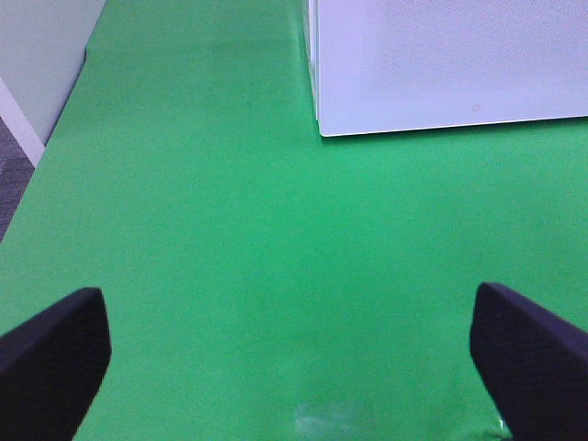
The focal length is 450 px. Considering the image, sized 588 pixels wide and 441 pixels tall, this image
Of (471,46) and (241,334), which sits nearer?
(241,334)

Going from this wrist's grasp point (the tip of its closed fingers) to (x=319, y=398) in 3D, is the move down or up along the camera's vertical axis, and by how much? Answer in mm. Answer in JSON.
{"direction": "down", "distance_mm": 119}

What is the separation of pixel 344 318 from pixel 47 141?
0.464m

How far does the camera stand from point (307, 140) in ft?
1.832

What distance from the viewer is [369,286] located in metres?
0.413

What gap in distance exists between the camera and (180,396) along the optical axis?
1.172ft

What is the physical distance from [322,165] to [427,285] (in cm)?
18.6

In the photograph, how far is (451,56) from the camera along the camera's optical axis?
475 mm

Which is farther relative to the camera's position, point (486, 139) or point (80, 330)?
point (486, 139)

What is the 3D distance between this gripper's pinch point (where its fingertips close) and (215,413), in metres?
0.267

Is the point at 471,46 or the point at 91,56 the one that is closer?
the point at 471,46

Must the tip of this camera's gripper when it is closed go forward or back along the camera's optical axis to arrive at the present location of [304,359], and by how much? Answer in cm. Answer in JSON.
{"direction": "forward", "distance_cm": 25.0}

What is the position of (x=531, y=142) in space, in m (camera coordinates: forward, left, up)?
(0.527, -0.275, 0.066)

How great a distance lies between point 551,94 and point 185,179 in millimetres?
428

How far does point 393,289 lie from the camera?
1.344 ft

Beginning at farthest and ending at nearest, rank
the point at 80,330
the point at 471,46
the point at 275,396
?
the point at 471,46, the point at 275,396, the point at 80,330

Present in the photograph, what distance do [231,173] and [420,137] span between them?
0.230 metres

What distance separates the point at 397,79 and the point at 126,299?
353 mm

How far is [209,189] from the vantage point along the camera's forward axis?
1.682 ft

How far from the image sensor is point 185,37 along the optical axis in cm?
75.4

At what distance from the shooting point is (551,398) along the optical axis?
90mm

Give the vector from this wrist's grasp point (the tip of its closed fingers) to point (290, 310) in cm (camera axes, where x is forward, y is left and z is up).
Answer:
(28.1, 0.1, -6.6)

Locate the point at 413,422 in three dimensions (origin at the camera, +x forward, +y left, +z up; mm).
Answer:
(333, -88, -161)

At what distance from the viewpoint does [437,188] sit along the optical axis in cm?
49.0

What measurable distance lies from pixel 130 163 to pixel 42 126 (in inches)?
5.89

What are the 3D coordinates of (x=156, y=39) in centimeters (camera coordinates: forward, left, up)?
(75.4, 22.4, 26.5)

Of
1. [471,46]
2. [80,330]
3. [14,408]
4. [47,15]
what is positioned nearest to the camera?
[14,408]
